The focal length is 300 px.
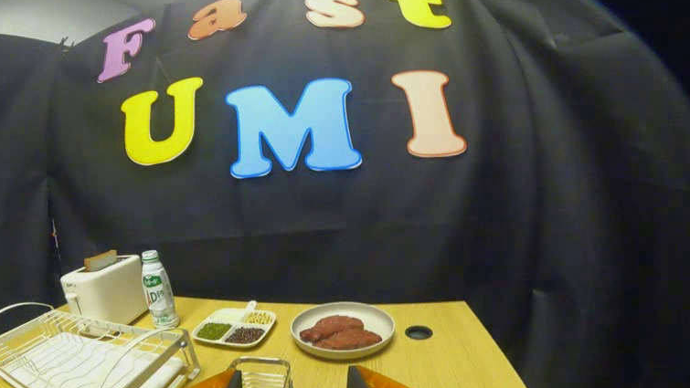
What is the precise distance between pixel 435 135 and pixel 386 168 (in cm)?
16.9

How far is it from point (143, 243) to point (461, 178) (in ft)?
3.00

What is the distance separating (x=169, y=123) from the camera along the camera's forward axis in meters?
0.74

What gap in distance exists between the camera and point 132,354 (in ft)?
1.14

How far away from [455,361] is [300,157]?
61.5 cm

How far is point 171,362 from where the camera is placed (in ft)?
1.10

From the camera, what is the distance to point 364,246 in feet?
2.43

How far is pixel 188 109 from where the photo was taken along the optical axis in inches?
29.26

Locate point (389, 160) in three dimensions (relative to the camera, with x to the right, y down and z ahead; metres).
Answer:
(0.113, -0.100, 0.745)

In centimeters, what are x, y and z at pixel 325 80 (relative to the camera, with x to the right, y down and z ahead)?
(-3.8, -35.0, 74.8)

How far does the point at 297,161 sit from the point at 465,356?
616 mm

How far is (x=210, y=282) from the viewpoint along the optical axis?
2.411 ft

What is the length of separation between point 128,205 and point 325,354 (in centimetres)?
75.5

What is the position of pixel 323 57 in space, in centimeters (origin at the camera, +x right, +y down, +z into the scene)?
(-4.1, -43.8, 75.0)

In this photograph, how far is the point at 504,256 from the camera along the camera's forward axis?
2.382 ft

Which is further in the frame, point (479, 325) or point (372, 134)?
point (372, 134)

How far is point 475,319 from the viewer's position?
0.54 meters

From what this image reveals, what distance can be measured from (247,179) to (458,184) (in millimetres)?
539

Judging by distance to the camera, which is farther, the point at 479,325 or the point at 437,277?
the point at 437,277

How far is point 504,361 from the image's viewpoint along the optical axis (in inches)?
14.60

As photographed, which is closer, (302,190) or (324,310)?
(324,310)
